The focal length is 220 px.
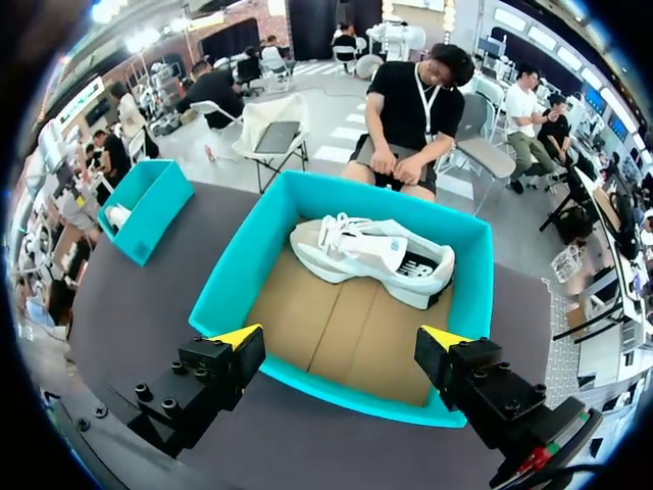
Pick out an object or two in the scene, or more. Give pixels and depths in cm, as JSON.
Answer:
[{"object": "shoe", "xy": [373, 255], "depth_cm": 29.3}]

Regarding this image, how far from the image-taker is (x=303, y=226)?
1.246 ft

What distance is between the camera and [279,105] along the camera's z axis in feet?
4.364

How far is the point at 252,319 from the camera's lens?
1.190 feet

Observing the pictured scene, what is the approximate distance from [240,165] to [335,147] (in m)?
0.967

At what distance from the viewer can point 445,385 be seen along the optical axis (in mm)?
73

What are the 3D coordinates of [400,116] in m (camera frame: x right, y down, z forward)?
(0.286, -0.650, 0.866)

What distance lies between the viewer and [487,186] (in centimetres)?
163.4

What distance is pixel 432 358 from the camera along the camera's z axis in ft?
0.297

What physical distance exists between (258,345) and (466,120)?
1745 mm

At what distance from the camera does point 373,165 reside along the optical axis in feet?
2.737

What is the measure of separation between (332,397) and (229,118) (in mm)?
2238

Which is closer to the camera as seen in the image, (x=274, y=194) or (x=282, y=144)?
(x=274, y=194)

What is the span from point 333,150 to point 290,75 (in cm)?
281.0

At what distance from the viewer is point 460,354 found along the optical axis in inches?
2.70

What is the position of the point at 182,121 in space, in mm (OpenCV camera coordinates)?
(-3243, -2630, 2862)

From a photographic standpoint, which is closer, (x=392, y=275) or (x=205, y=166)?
(x=392, y=275)

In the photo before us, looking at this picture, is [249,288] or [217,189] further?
[217,189]
